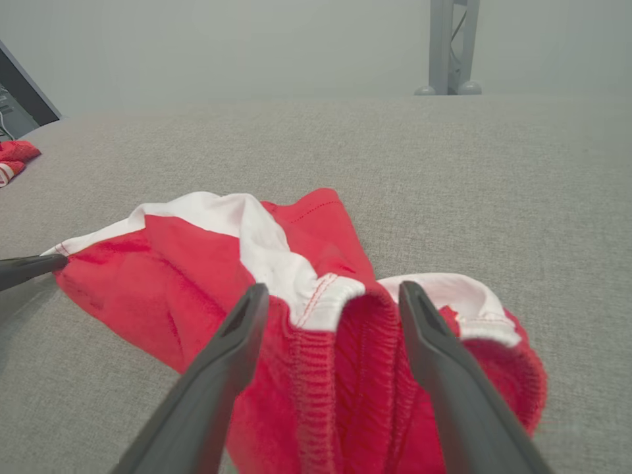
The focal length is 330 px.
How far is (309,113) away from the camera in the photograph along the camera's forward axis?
355mm

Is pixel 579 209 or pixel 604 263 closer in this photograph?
pixel 604 263

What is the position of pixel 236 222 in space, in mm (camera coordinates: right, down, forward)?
(-45, -8, 186)

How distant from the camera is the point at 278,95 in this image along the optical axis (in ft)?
2.271

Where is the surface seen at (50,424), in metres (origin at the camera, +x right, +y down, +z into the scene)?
(-0.155, 0.109, 0.180)

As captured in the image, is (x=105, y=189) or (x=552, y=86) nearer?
(x=105, y=189)

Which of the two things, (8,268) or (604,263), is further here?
(8,268)

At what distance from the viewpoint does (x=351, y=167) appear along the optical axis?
0.264 meters

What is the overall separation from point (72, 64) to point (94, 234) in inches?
30.19

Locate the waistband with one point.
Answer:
(337, 309)

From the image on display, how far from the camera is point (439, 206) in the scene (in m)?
0.214

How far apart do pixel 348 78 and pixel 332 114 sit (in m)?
0.335

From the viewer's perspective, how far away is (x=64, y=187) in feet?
1.144

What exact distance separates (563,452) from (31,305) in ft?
1.112

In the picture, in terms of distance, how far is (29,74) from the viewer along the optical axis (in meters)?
0.834

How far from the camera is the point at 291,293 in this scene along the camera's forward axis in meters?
0.121

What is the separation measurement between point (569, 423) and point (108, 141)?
50.3cm

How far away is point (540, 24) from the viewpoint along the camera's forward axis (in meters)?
0.481
